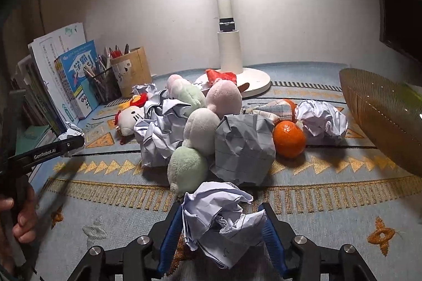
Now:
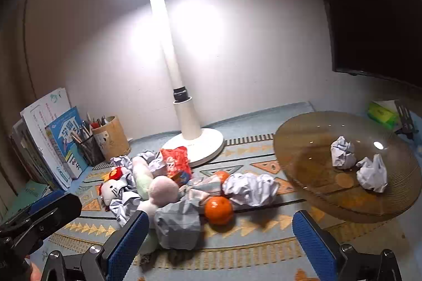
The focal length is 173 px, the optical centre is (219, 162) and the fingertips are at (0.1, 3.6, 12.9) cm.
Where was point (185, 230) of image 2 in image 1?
[262, 151]
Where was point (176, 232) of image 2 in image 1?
[250, 153]
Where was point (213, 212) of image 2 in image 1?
[286, 137]
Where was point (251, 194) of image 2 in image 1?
[332, 121]
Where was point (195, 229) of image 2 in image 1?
[272, 153]
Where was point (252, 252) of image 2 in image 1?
[331, 193]
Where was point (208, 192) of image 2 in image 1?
[277, 115]
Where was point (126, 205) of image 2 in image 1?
[167, 115]
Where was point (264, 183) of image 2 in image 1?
[341, 114]
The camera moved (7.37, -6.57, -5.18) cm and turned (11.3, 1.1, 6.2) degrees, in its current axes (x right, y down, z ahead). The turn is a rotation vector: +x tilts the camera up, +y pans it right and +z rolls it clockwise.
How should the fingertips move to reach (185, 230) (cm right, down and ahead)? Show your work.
In image 1: (262, 151)
Lens distortion: small
Without the rotation = (262, 151) rotated by (-11.3, -1.1, -6.2) degrees = (259, 181)
Parallax in x = 259 - 185 = 74 px
Pixels from centre = 259 - 219 = 40 px
Depth = (focal length * move right - pixels from centre * move ahead) / parallax = (173 * 7.37 - 40 * (-5.18)) / 74 = (1275.01 - (-207.2)) / 74 = 1482.21 / 74 = 20.0 cm
Right of the camera: about -4.3 cm
Down from the camera: about 8.5 cm
Offset = (right, down, depth) - fingertips = (-4.3, 8.5, 20.0) - (0.1, 3.6, 12.9) = (-4.4, 4.9, 7.1) cm
Between the fingers? no
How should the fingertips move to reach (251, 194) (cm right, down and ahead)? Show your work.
In image 1: (332, 121)
Lens distortion: too large to triangulate
Estimated depth: about 21.4 cm
Right of the camera = (x - centre x) * depth / focal length = (251 - 219) * 21.4 / 173 = 4.0 cm
Down from the camera = (y - centre y) * depth / focal length = (194 - 162) * 21.4 / 173 = 4.0 cm
Offset = (right, down, depth) - fingertips = (4.0, 4.0, 21.4) - (0.1, 3.6, 12.9) = (3.9, 0.4, 8.5) cm
Between the fingers? no
